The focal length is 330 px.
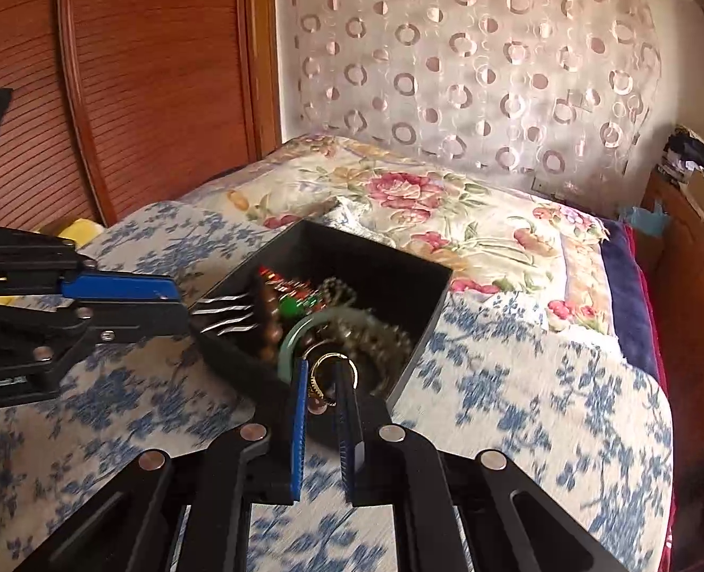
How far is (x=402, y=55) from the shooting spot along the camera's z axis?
1.558 meters

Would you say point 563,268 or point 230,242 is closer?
point 230,242

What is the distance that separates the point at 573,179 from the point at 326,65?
1682mm

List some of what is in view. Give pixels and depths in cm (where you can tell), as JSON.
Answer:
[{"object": "box wall", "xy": [239, 355], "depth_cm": 15.9}, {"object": "wooden headboard", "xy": [137, 62], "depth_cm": 63.4}, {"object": "bangle", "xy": [294, 339]}, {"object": "gold ring", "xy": [332, 363]}, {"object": "prongs", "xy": [225, 315], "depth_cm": 18.8}]

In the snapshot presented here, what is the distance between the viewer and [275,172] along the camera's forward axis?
3.475 ft

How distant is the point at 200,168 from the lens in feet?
3.425

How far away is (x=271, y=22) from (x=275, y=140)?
0.880 meters

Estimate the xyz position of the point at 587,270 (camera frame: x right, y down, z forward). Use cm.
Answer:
(71.2, -4.8, 80.0)

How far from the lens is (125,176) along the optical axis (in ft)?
2.510

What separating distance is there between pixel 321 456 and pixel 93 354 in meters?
0.209

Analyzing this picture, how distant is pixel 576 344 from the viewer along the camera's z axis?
236mm

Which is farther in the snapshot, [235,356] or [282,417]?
[235,356]

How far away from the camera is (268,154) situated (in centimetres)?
126.8

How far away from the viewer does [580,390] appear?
20.4 centimetres

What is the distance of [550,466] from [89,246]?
0.531 meters

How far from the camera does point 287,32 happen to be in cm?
168.0

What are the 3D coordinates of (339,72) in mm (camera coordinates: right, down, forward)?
(-49, -1364, 1770)

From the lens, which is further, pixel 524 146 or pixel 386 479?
pixel 524 146
